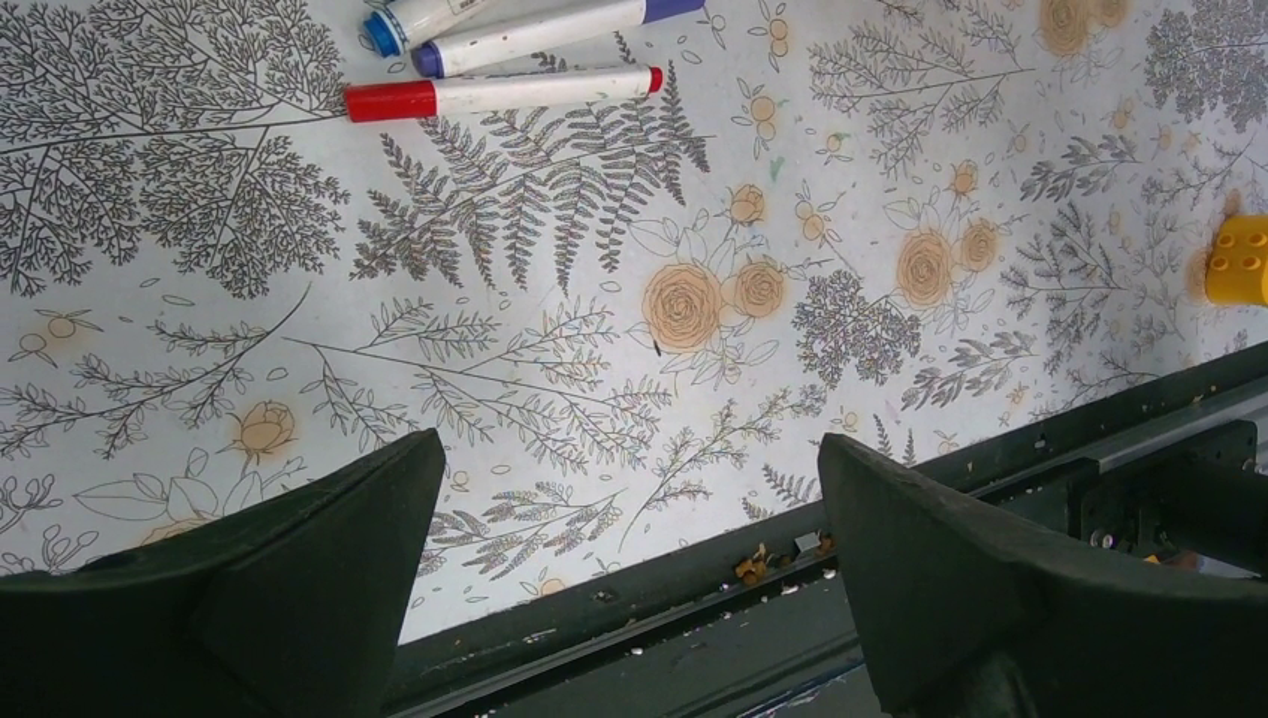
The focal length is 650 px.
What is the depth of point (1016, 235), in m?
0.37
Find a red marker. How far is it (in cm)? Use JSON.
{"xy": [398, 100], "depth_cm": 22.6}
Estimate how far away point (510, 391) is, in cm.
26.6
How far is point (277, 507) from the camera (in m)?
0.10
